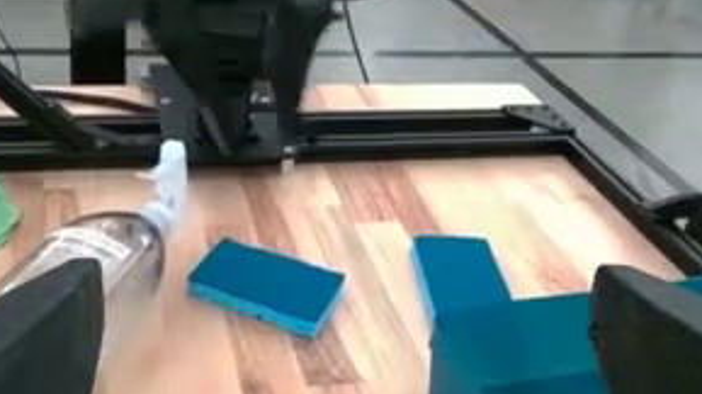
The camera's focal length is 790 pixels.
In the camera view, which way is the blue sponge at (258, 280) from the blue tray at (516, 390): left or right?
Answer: left
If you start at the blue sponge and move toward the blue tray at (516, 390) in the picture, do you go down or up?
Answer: down
